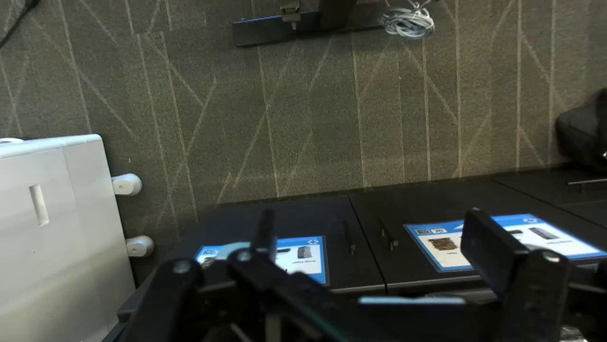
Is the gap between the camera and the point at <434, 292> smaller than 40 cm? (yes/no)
No
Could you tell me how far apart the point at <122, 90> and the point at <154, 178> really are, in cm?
My estimate is 30.3 cm.
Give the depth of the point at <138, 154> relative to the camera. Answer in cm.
117.7 cm, roughly.
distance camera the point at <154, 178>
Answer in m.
Its depth is about 1.191 m.
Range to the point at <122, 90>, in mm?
I'd say 1138 mm.
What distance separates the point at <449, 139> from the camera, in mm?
Estimated at 1120 mm.
